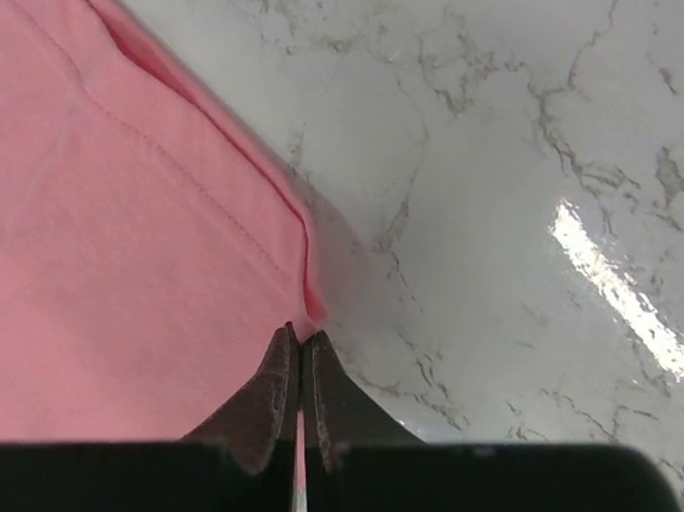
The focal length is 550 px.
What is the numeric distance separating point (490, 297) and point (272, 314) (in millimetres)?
61

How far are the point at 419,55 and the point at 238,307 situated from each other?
0.284 feet

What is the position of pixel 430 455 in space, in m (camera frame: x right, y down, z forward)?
(0.005, 0.012, 0.034)

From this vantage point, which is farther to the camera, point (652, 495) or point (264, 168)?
point (264, 168)

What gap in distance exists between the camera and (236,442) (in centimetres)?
7.5

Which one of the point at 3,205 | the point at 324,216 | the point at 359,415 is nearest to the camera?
the point at 359,415

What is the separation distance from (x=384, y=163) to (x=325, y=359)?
57 mm

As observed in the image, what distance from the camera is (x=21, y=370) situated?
0.613 ft

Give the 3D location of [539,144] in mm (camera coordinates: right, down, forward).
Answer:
(48, -27, 137)

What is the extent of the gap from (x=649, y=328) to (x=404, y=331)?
0.060 m

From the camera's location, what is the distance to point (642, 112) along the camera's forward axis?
131 millimetres

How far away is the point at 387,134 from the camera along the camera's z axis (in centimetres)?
14.6

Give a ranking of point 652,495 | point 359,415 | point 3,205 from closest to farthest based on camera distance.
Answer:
point 652,495 → point 359,415 → point 3,205

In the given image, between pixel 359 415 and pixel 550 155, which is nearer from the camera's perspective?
pixel 359 415

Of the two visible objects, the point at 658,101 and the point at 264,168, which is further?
the point at 264,168

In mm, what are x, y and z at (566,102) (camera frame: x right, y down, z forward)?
(54, -37, 134)

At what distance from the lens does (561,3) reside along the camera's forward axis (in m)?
0.132

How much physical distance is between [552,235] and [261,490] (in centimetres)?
11.5

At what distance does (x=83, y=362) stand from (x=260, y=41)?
4.70 inches

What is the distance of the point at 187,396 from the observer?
0.565ft

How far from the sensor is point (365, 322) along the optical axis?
6.10 inches

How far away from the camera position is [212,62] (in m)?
0.155

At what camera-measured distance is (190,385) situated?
0.171 meters
